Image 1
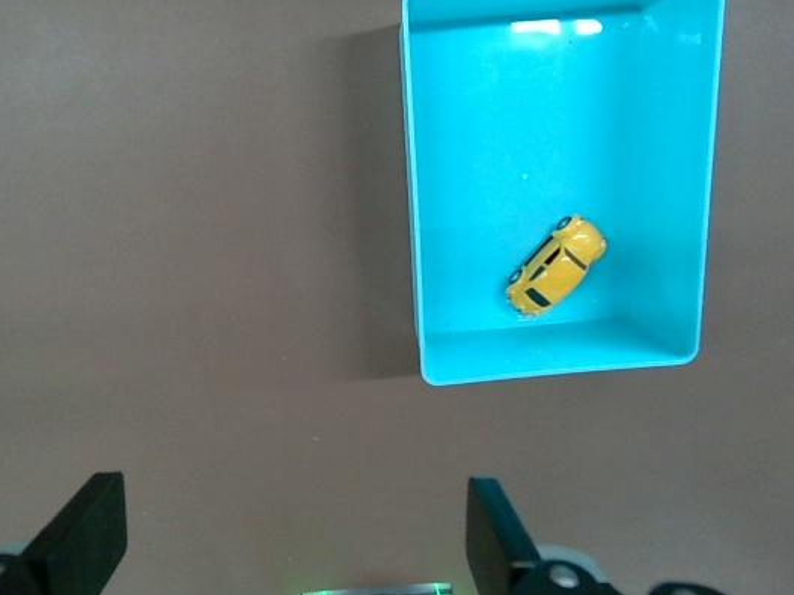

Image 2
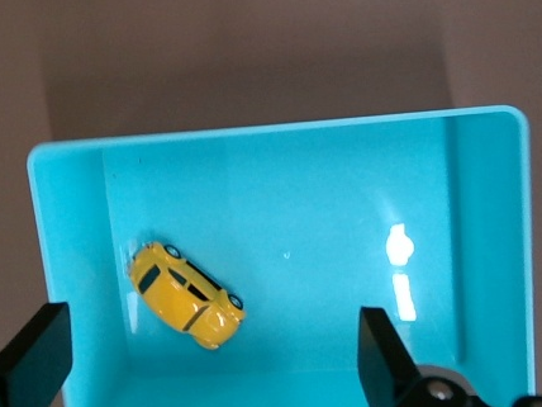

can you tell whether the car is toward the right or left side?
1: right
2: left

2

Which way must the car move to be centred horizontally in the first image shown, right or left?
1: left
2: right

1

